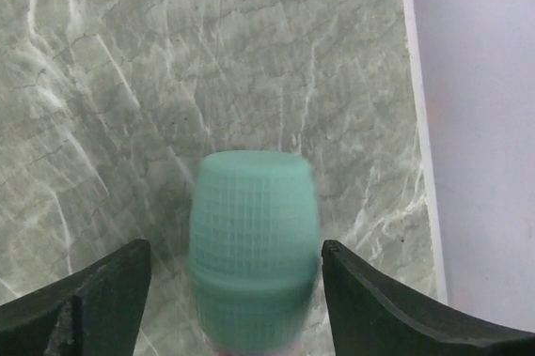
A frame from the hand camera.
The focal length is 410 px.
Distance, please: fingertips to the mint-green microphone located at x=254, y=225. Use mm.

26 mm

